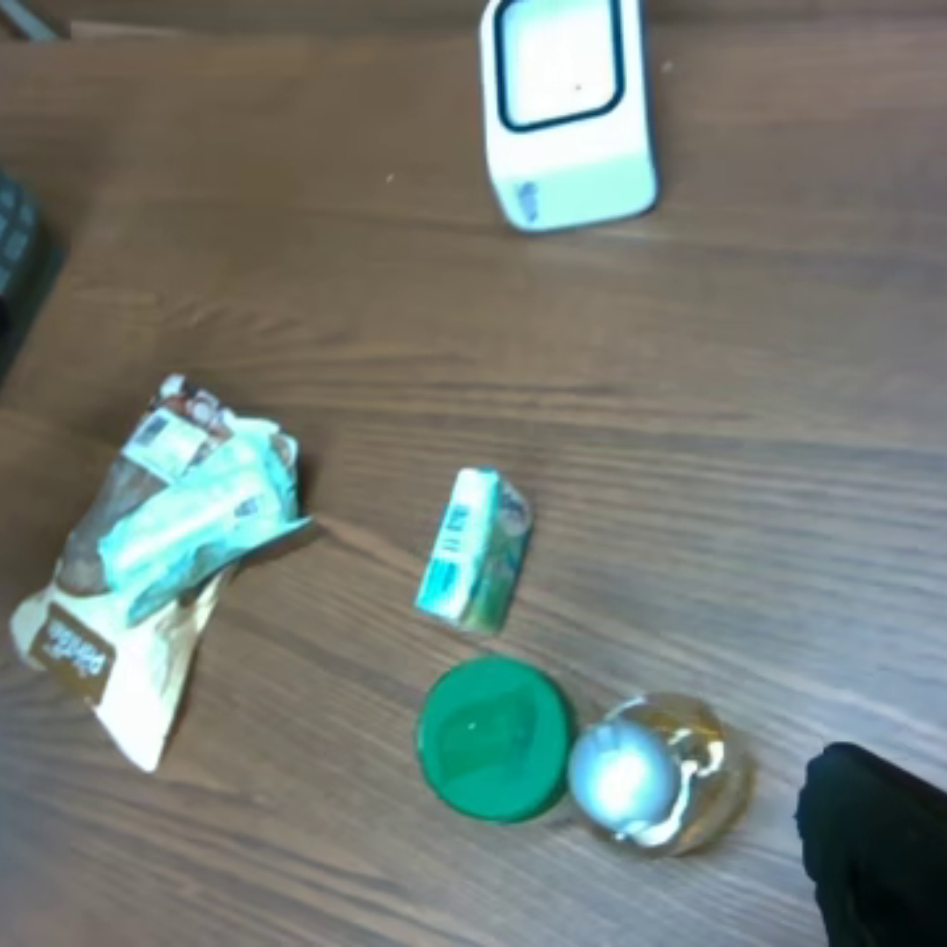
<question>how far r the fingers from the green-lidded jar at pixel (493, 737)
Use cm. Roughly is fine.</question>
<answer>Roughly 26 cm</answer>
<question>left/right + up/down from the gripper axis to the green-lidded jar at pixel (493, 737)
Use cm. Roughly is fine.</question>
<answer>Right by 4 cm and down by 17 cm</answer>
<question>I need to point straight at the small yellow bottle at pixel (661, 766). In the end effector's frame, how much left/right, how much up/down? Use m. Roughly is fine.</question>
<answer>Right by 0.08 m and down by 0.11 m</answer>
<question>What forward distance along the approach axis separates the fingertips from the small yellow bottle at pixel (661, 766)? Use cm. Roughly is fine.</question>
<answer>Roughly 12 cm</answer>
